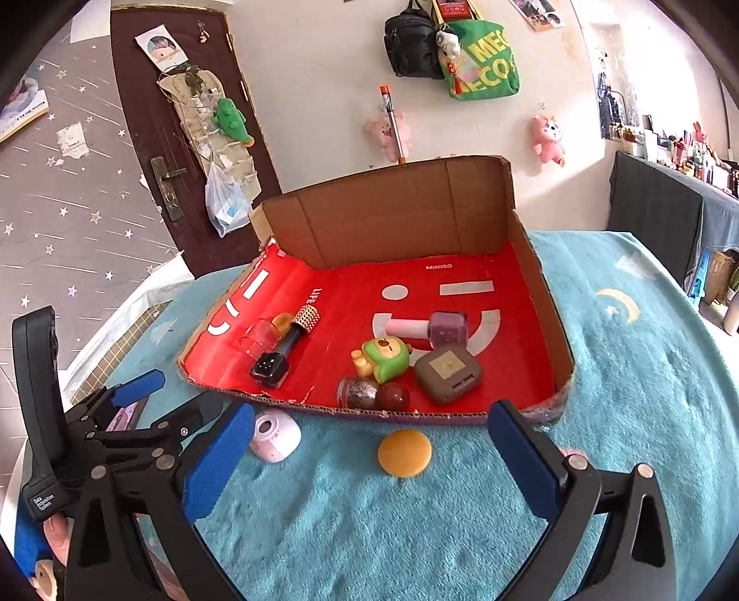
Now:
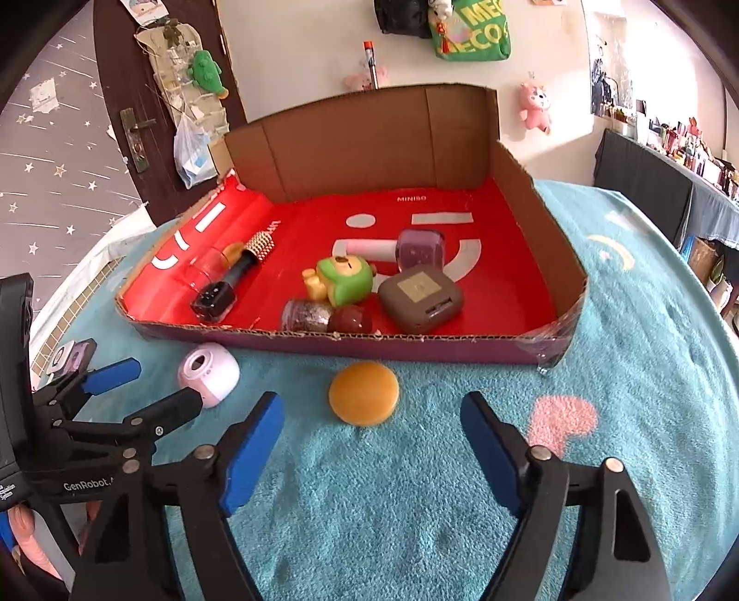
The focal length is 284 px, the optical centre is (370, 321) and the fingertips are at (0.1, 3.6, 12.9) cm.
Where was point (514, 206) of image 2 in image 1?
[527, 279]
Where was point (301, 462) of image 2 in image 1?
[356, 504]
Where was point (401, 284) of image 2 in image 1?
[432, 362]
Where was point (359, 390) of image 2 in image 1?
[400, 451]
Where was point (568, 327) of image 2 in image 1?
[560, 402]
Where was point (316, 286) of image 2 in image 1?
[363, 367]
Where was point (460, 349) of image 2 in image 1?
[478, 419]
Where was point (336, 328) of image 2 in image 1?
[382, 405]
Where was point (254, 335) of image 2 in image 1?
[317, 410]
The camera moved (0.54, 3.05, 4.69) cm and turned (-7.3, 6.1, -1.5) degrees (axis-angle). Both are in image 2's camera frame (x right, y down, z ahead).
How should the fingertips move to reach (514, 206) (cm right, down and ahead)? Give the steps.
In image 1: (527, 279)
Lens distortion: too large to triangulate
Depth ≈ 20.9 cm
Right of the camera ≈ 12.5 cm
Down from the camera ≈ -9.9 cm
From the fingertips = (right, down, depth) - fingertips = (12.5, -9.9, 20.9) - (0.1, 3.6, 12.9) = (12.4, -13.5, 8.0) cm
Between the fingers? no
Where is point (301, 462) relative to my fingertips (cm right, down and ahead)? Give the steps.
In image 1: (356, 504)
Lens distortion: too large to triangulate
Depth ≈ 13.9 cm
Right of the camera ≈ -3.8 cm
Down from the camera ≈ 7.8 cm
From the fingertips = (right, down, depth) - fingertips = (-3.8, 7.8, 13.9) - (0.1, 3.6, 12.9) = (-3.9, 4.2, 1.0) cm
Between the fingers? no
